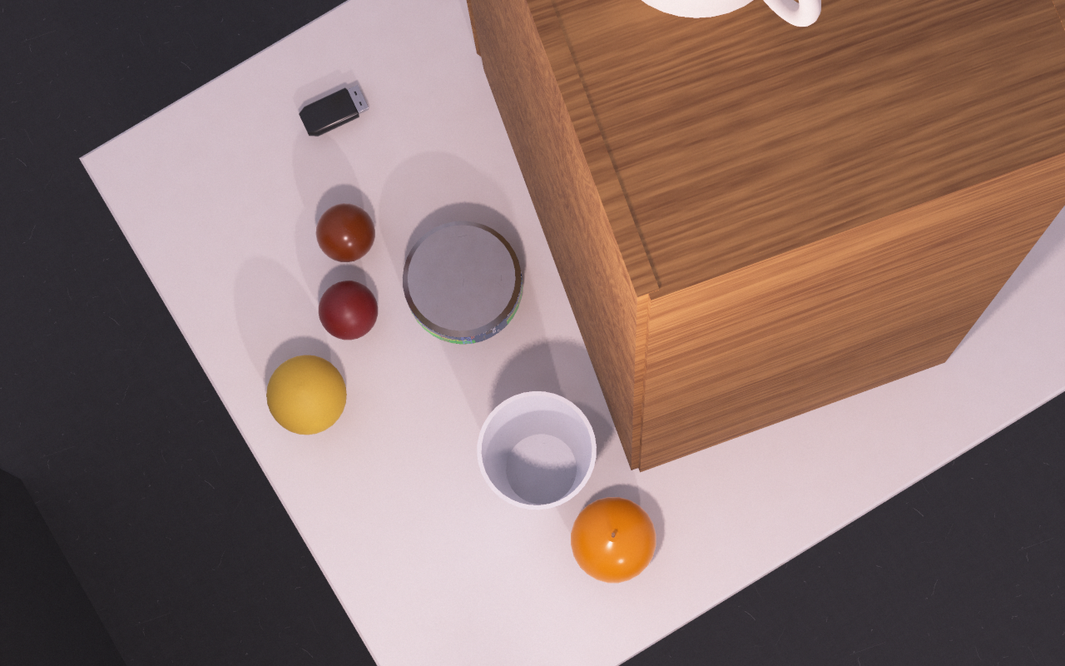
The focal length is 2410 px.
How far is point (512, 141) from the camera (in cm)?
173.6
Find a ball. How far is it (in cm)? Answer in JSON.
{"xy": [345, 232], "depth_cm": 171.6}
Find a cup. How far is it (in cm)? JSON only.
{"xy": [537, 450], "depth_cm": 172.0}
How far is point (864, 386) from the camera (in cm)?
169.6
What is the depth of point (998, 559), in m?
2.51
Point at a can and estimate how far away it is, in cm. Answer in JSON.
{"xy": [463, 282], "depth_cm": 171.3}
